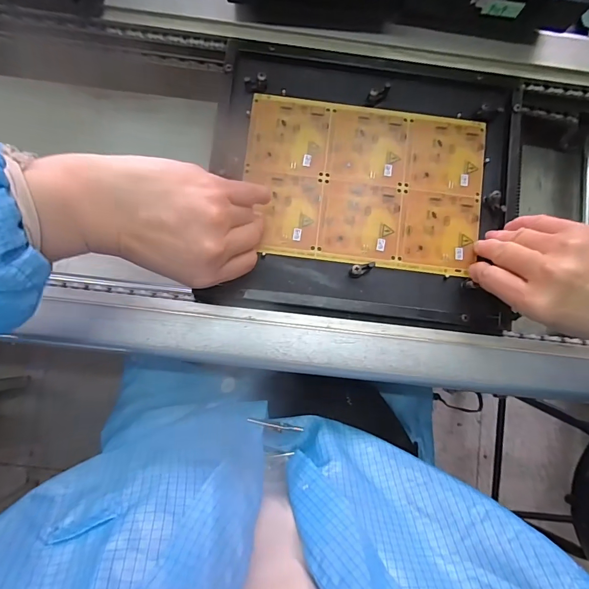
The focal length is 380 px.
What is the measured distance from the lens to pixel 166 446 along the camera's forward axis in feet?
0.92

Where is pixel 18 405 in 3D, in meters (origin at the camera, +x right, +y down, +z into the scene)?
(-0.718, 0.289, 0.985)

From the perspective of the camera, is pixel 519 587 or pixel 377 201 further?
pixel 377 201

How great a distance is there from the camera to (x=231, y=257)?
0.829 ft

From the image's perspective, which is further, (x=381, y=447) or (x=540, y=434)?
(x=540, y=434)

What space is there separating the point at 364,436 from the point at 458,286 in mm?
154

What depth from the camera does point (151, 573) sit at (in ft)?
0.62

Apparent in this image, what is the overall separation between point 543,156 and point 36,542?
1.946 feet

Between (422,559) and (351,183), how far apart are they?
0.938 feet

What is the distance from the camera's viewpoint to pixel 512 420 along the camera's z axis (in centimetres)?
107.1

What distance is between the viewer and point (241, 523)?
0.22 meters

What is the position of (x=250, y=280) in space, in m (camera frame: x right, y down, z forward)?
(-0.037, -0.012, 0.323)

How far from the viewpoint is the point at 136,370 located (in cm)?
51.7

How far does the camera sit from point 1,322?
208 millimetres

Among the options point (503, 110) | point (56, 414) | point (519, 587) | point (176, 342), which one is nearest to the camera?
point (519, 587)

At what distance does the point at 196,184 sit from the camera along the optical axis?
0.23 m

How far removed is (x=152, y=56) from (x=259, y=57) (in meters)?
0.12

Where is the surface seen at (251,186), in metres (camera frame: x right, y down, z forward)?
(-0.030, -0.075, 0.264)

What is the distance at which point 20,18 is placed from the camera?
344mm

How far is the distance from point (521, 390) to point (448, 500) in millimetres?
132

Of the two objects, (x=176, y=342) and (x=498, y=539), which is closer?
(x=498, y=539)

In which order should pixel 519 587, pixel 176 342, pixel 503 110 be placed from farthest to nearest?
pixel 503 110
pixel 176 342
pixel 519 587

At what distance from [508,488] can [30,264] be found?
123.2cm
